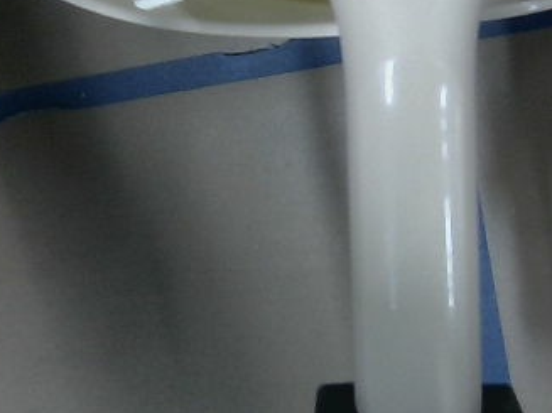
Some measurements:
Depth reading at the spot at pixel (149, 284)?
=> 0.257 m
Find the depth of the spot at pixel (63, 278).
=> 0.268 m
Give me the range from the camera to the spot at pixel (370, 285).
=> 0.135 m
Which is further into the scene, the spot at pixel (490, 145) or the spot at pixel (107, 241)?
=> The spot at pixel (107, 241)
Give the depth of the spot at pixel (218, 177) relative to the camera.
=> 0.238 m
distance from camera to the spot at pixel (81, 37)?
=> 0.238 m
